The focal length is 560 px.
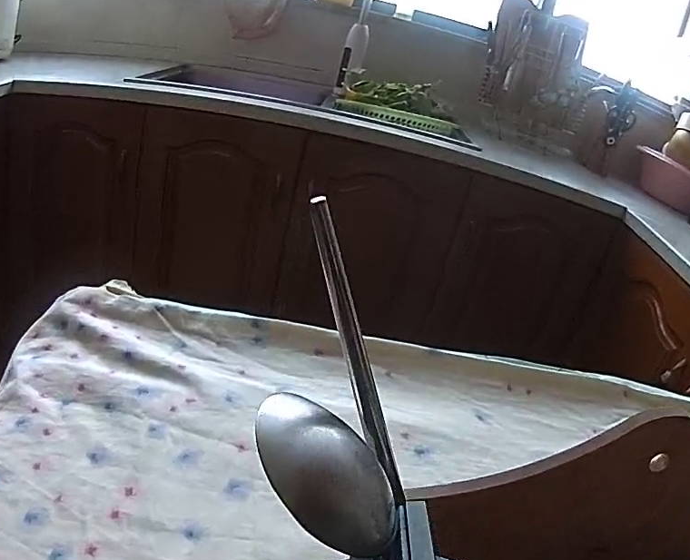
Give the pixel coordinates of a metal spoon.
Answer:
[325, 475]

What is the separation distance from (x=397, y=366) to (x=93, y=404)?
0.765 ft

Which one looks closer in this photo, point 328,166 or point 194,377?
point 194,377

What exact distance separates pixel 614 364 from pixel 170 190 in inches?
39.64

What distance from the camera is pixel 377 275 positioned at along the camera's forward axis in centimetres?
124.9

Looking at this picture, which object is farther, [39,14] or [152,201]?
[39,14]

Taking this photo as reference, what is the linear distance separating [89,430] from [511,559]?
0.272m

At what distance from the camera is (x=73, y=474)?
28.2 centimetres

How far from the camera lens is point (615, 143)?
1.439 meters

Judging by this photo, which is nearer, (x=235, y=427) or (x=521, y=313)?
(x=235, y=427)

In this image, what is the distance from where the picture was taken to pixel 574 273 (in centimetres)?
121.2

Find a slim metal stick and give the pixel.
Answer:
[347,344]

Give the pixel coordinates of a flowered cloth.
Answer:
(93,462)

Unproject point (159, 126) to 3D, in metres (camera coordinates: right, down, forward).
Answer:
(-0.390, -0.333, 1.113)

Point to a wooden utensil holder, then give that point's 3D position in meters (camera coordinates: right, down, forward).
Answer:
(593, 506), at (0.069, 0.061, 0.135)

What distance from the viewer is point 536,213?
116.5cm

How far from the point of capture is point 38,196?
1.177 metres

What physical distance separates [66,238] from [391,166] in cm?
76.9

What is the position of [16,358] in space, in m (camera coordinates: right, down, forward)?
(-0.242, 0.047, 0.360)

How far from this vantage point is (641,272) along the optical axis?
1022 millimetres

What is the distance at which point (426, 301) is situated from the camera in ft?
4.167
